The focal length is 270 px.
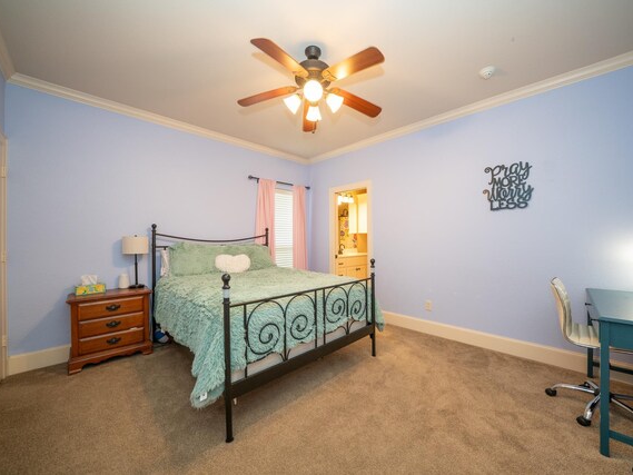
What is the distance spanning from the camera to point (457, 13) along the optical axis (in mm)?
1833

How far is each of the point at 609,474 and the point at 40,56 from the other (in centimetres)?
509

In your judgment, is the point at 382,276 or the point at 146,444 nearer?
the point at 146,444

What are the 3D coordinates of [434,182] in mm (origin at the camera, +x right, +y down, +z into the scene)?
(1610, -737, 3520)

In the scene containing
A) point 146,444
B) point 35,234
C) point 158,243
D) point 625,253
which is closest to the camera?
point 146,444

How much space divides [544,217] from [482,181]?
0.74 m

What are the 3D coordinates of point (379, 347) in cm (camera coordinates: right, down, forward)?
(77, 131, 313)

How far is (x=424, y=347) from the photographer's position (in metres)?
3.09

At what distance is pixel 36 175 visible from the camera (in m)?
2.91

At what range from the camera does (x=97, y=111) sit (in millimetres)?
3246

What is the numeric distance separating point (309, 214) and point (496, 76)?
11.7 ft

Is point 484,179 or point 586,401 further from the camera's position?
point 484,179

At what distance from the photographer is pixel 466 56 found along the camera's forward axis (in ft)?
7.43

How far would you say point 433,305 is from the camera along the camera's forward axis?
351cm

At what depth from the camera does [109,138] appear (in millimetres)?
3317

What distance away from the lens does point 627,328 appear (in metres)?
1.46

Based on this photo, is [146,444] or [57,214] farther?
[57,214]

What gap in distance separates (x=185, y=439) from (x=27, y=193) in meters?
2.91

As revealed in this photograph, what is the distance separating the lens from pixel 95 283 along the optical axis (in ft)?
10.2

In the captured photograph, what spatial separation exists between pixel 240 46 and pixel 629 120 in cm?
345

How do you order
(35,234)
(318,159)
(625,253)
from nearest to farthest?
1. (625,253)
2. (35,234)
3. (318,159)

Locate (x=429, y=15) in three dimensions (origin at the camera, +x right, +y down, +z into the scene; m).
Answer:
(0.82, -1.58, 1.85)

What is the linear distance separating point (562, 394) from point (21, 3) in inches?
197
